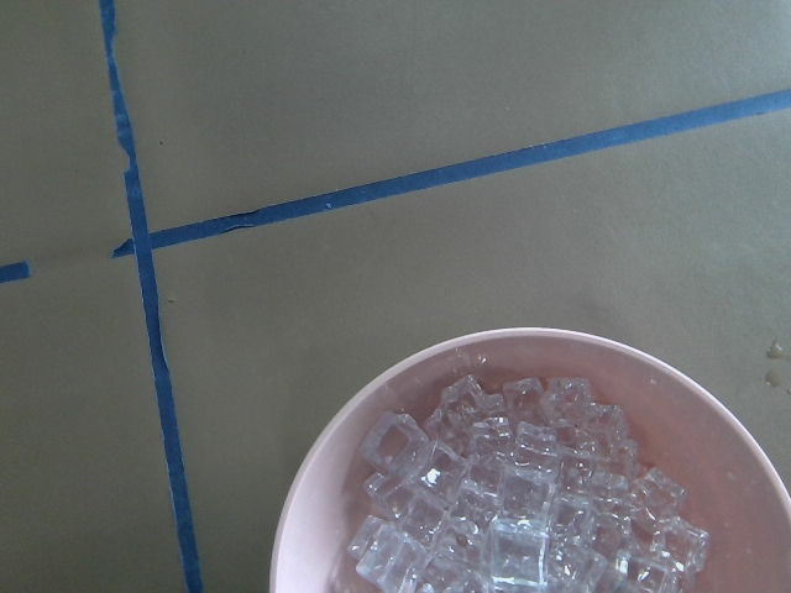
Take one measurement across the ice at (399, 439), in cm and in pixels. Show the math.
Physical span ≈ 2.9 cm
Edges: (376, 469), (414, 421)
Span in pixels = sqrt((414 - 376)^2 + (469 - 421)^2) = 61 px
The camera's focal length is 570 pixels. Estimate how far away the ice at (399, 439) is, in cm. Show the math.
Distance from the camera = focal length * physical span / span in pixels = 570 * 2.9 / 61 = 27.1 cm
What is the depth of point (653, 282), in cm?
31.8
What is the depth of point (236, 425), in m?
0.33
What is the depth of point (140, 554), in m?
0.33
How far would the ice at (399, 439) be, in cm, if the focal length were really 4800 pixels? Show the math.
Distance from the camera = focal length * physical span / span in pixels = 4800 * 2.9 / 61 = 228.2 cm
